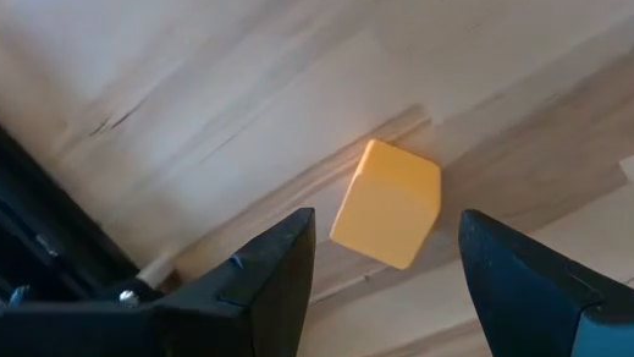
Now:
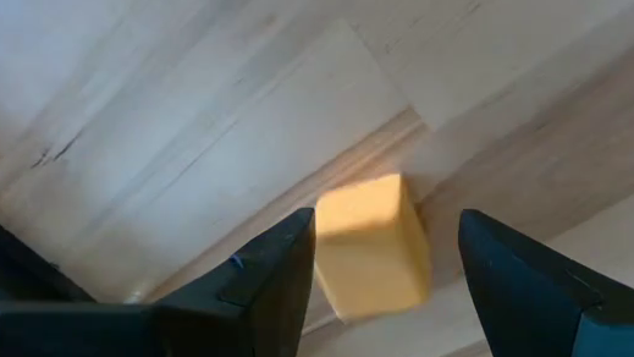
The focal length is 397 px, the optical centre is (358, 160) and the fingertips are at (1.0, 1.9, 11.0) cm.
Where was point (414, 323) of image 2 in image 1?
[415, 296]
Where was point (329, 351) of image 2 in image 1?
[337, 317]
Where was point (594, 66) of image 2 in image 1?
[578, 78]
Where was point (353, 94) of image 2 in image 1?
[370, 90]
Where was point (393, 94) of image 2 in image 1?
[403, 92]
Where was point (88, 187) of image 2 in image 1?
[137, 154]
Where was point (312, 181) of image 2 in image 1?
[329, 163]
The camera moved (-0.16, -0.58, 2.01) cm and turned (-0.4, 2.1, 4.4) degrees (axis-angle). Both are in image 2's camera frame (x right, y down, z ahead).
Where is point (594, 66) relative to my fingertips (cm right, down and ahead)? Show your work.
Match in image 1: (578, 78)
Lens distortion: small
With the camera's turn undone = (578, 78) rotated by (0.4, -2.1, -4.4) degrees = (553, 61)
Shift in x = 553 - 594 = -41 px
Pixels from centre = 553 - 358 = 195 px
Depth = (focal length * move right - pixels from centre * move ahead) / shift = (397 * (-0.16) - 195 * 2.01) / (-41) = (-63.52 - 391.95) / (-41) = -455.47 / (-41) = 11.1 cm
Right of the camera = (x - centre x) * depth / focal length = (594 - 358) * 11.1 / 397 = 6.6 cm
Down from the camera = (y - centre y) * depth / focal length = (66 - 160) * 11.1 / 397 = -2.6 cm
Offset = (right, down, depth) - fingertips = (6.6, -2.6, 11.1) - (1.0, 1.9, 11.0) = (5.6, -4.5, 0.1) cm
If I closed now, would that point be between the fingertips? no
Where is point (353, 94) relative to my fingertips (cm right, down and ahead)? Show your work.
Match in image 1: (370, 90)
Lens distortion: small
With the camera's turn undone = (370, 90) rotated by (0.4, -2.1, -4.4) degrees = (350, 87)
Shift in y = 87 - 94 = -7 px, too small to triangulate
Estimated depth ≈ 11.5 cm
Right of the camera = (x - centre x) * depth / focal length = (353 - 358) * 11.5 / 397 = -0.1 cm
Down from the camera = (y - centre y) * depth / focal length = (94 - 160) * 11.5 / 397 = -1.9 cm
Offset = (right, down, depth) - fingertips = (-0.1, -1.9, 11.5) - (1.0, 1.9, 11.0) = (-1.1, -3.8, 0.5) cm
If I closed now, would that point be between the fingertips? no
